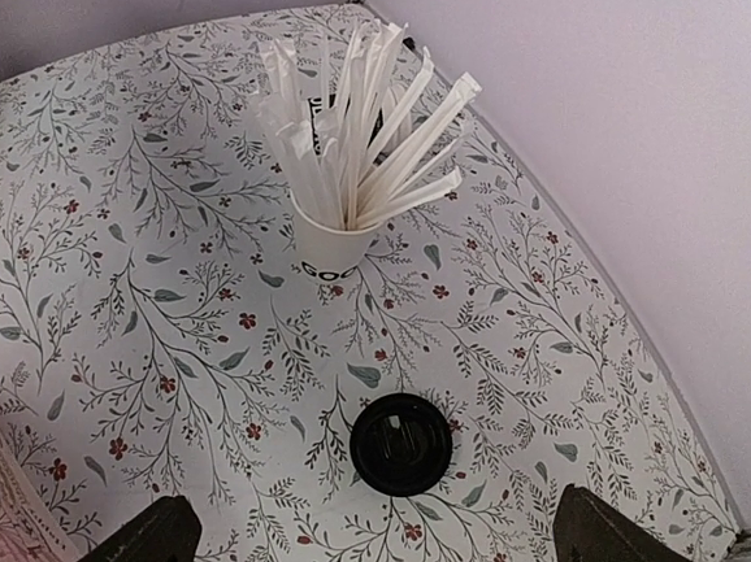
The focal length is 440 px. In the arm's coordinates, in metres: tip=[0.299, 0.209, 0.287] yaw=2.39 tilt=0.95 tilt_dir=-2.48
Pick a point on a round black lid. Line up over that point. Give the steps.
Round black lid: pixel (400, 436)
Where the gripper would land: (301, 518)
Gap right in the image ≈ 0.086 m
Gap up in the image ≈ 0.074 m
Image right, in the arm's axes = (cos(yaw), sin(yaw)) = (cos(2.39), sin(2.39)) = (-0.731, 0.683)
Image up, in the arm's axes = (-sin(yaw), cos(yaw)) = (-0.683, -0.731)
Move = gap right × image right + gap up × image up = 0.086 × (-0.731, 0.683) + 0.074 × (-0.683, -0.731) = (-0.113, 0.005) m
New position = tip + move = (0.299, 0.209) + (-0.113, 0.005) = (0.186, 0.214) m
Length of the move = √((-0.113)² + 0.005²) = 0.113 m
Already lined up (within 0.02 m)? 0.113 ≥ 0.02, so no
